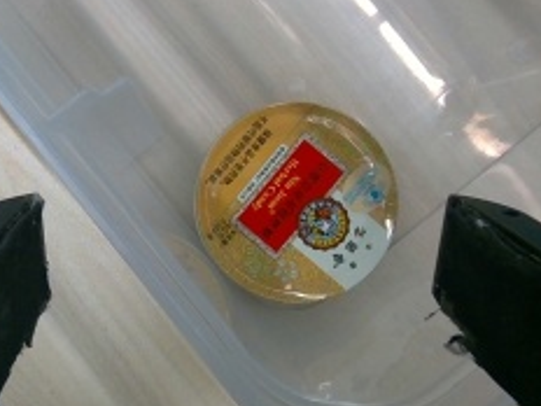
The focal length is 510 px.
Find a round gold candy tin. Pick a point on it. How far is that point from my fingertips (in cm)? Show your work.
Where the fingertips would meet: pixel (237, 220), depth ≈ 11.2 cm
Round gold candy tin: pixel (294, 201), depth ≈ 17.2 cm
Ahead = object depth - fingertip depth = 17.2 - 11.2 = 6.0 cm
Right of the fingertips ≈ 2.4 cm
Down from the fingertips ≈ -0.3 cm
Distance = sqrt(ahead^2 + right^2 + down^2) = sqrt(6.0^2 + 2.4^2 + (-0.3)^2) = 6.5 cm
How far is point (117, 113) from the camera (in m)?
0.202
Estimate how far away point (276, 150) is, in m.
0.172
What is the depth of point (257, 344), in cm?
19.9
